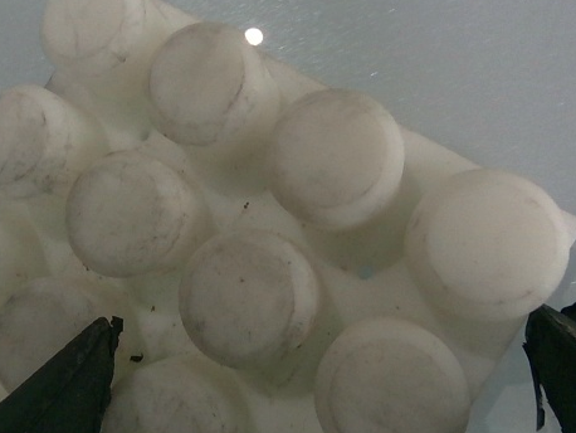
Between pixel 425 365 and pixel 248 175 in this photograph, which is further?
pixel 248 175

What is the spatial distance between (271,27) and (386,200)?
6.5cm

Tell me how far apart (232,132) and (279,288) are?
1.24 inches

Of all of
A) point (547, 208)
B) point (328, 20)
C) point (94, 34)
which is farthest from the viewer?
point (328, 20)

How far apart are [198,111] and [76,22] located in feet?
0.120

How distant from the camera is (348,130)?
0.289 ft

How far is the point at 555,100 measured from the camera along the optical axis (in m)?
0.112

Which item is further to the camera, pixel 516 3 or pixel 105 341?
pixel 516 3

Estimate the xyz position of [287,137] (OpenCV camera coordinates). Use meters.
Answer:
(0.000, -0.014, 0.092)

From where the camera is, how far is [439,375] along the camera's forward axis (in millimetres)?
82

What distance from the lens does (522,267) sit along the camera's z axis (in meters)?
0.080

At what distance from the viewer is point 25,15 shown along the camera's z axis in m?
0.144

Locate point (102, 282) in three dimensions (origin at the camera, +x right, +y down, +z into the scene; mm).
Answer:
(-41, 15, 109)

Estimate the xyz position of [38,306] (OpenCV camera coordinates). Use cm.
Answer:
(-5.3, 1.9, 10.3)

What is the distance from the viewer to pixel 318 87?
108 millimetres

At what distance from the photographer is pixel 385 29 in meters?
0.121

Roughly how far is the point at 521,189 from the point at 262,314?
0.156 ft

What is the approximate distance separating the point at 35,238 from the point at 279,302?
66 millimetres

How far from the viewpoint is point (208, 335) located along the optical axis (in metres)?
0.091

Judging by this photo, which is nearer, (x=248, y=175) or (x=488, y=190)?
(x=488, y=190)

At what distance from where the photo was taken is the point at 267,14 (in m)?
0.129

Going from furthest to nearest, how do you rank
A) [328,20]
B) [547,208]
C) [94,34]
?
1. [328,20]
2. [94,34]
3. [547,208]

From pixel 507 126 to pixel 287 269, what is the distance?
6.2 centimetres
